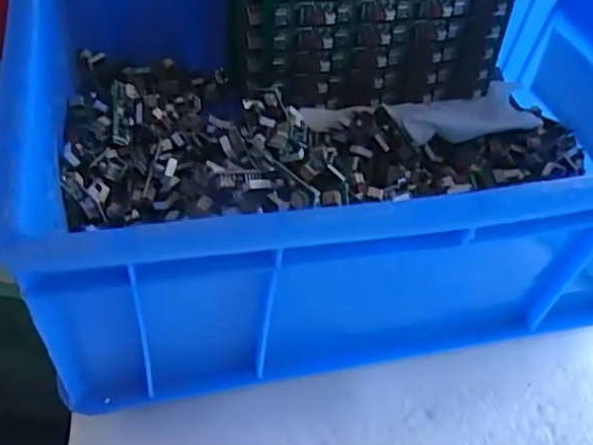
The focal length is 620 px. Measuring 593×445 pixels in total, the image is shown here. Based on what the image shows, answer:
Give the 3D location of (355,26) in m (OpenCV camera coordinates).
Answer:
(0.035, -0.119, 0.366)

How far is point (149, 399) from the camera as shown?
0.943ft

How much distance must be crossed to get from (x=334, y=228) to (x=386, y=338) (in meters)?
0.126

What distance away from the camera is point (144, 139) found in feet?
1.153

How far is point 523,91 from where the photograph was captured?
1.446 ft

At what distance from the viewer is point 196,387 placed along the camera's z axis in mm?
293

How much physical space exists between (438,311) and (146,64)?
253 millimetres

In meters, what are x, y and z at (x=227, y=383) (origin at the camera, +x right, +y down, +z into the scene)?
(-0.033, 0.075, 0.296)

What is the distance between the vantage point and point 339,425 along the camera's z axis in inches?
11.46

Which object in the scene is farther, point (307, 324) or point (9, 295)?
point (9, 295)

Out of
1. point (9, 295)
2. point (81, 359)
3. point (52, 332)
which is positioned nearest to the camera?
point (52, 332)

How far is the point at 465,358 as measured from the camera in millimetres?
321

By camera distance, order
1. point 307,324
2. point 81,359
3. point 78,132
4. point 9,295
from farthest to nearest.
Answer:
point 9,295
point 78,132
point 307,324
point 81,359

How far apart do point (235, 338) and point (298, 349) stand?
45 millimetres

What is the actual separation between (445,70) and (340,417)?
0.237 m

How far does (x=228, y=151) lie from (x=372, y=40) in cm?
12.1

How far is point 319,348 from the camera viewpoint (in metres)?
0.308

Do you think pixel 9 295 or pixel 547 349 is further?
pixel 9 295

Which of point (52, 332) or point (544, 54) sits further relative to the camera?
point (544, 54)

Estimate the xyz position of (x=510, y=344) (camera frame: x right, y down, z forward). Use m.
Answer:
(0.110, 0.062, 0.328)

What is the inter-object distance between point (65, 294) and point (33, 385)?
778mm

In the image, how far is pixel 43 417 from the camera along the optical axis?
0.966m

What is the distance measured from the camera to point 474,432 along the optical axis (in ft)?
0.976
